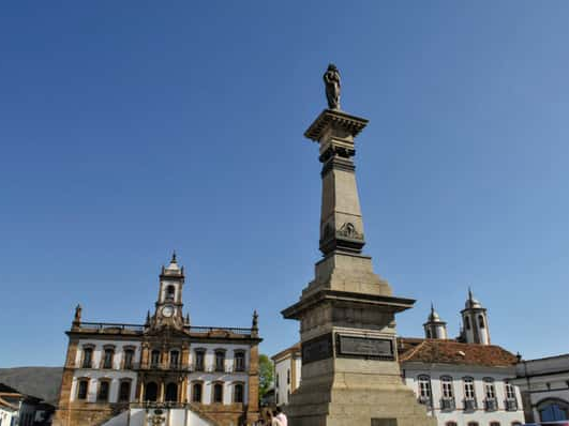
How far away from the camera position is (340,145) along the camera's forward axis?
12.4 m

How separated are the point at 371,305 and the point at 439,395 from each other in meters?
28.2

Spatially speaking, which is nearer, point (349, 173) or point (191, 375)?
point (349, 173)

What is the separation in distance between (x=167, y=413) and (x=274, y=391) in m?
17.7

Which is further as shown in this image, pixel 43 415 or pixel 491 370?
pixel 43 415

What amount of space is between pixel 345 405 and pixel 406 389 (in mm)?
1649

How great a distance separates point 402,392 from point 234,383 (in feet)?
126

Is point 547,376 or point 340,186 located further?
point 547,376

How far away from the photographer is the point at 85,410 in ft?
138

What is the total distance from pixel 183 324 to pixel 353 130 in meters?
38.2

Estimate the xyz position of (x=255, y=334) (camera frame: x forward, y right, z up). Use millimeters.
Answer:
(47324, -2826, -11884)

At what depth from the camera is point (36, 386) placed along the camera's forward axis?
6798 centimetres

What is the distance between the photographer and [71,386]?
139ft

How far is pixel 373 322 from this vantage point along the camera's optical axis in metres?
10.2

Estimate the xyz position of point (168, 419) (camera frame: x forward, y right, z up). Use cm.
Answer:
(4065, -973, -1734)

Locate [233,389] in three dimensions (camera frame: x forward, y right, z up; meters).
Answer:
(45.06, -4.79, -16.41)

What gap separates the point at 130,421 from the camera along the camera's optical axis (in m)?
40.7

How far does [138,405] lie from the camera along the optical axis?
41.2 metres

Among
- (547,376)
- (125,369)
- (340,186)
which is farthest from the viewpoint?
(125,369)

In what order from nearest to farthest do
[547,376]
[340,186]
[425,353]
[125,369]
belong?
[340,186], [547,376], [425,353], [125,369]

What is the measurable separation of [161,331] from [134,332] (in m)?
2.48

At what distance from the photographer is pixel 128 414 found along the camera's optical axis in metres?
41.1

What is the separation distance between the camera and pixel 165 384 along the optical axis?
44.2m
